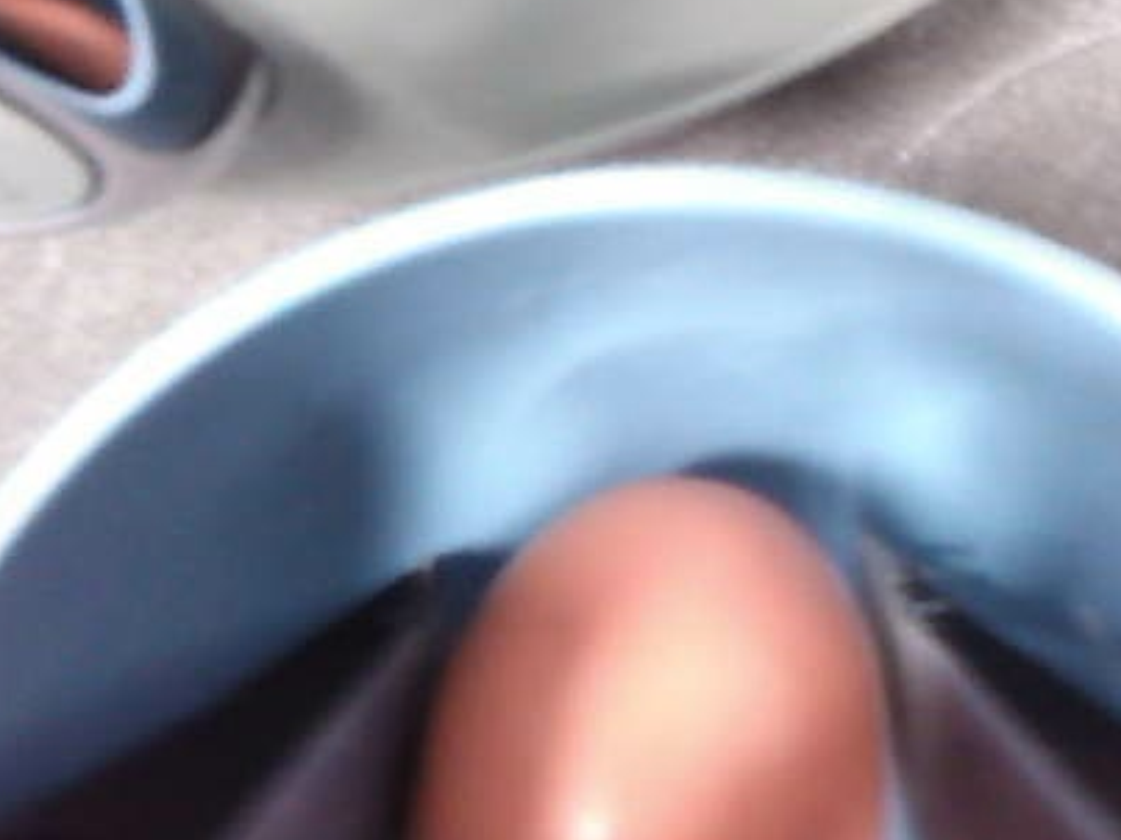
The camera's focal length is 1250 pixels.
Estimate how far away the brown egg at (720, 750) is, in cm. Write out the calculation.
Actual span ≈ 4.1 cm
Opposite edges: (426, 750), (885, 750)
Span in the image = 885 - 426 = 459 px
Depth = focal length * actual span / span in the image = 1250 * 4.1 / 459 = 11.2 cm
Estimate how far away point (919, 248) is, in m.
0.094
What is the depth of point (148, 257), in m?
0.158
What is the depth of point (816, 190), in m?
0.093
